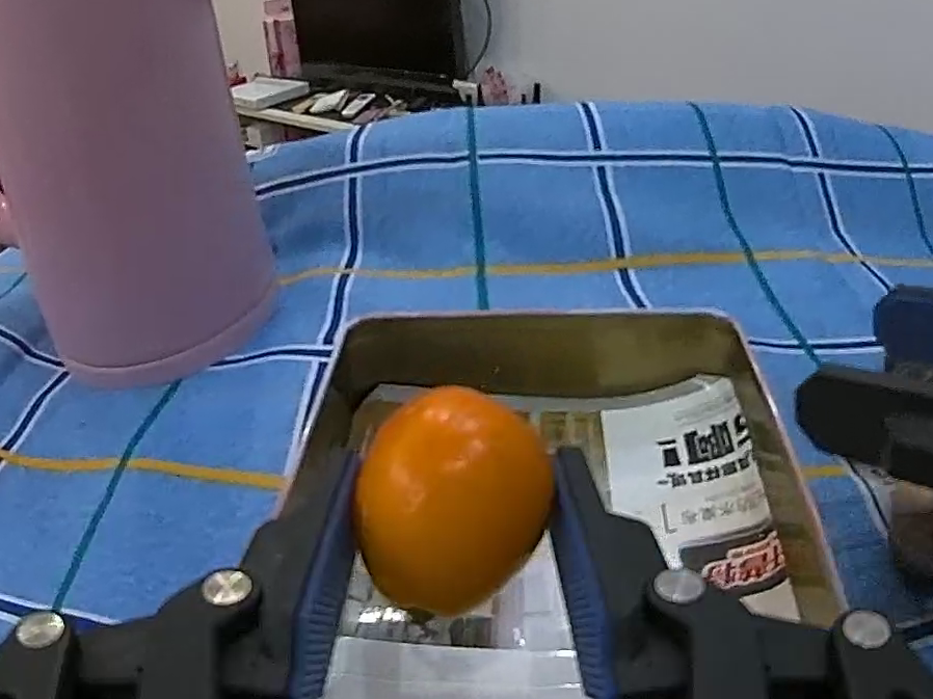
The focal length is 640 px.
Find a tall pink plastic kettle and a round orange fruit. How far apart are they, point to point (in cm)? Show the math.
Tall pink plastic kettle: at (128, 204), depth ≈ 25.4 cm
Round orange fruit: at (451, 504), depth ≈ 9.6 cm
Difference across the image ≈ 16.4 cm
Depth difference = 25.4 - 9.6 = 15.8 cm
Distance = sqrt(difference across the image^2 + depth difference^2) = sqrt(16.4^2 + 15.8^2) = 22.8 cm
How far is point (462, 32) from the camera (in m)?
1.678
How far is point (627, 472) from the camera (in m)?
0.224
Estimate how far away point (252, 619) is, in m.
0.073
